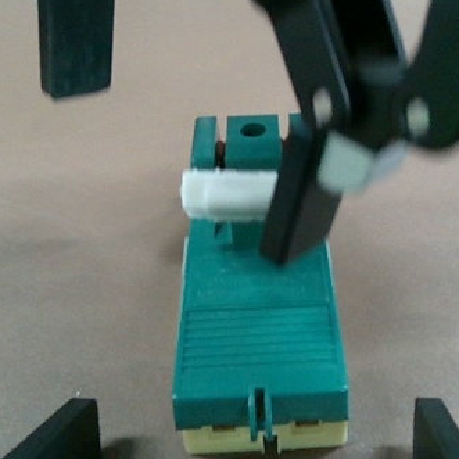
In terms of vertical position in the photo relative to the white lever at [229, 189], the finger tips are further down.
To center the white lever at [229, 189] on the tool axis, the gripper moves 0.2 inches to the left and 2.9 inches up.
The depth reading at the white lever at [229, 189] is 5.9 inches.
